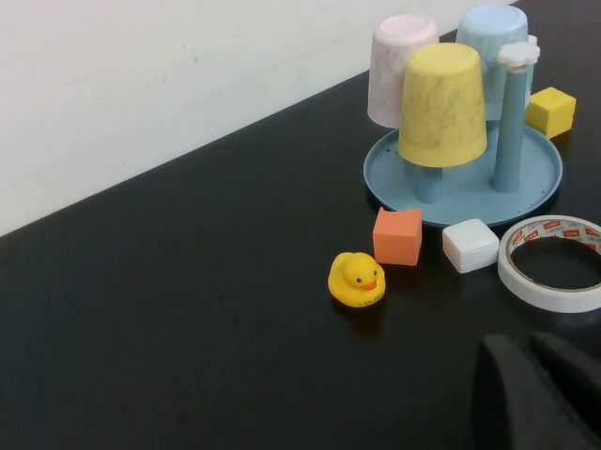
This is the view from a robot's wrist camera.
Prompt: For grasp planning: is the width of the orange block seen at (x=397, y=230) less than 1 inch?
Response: No.

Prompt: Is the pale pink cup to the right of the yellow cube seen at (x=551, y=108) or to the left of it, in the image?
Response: left

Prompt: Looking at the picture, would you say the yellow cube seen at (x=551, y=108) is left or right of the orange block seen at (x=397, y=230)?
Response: right

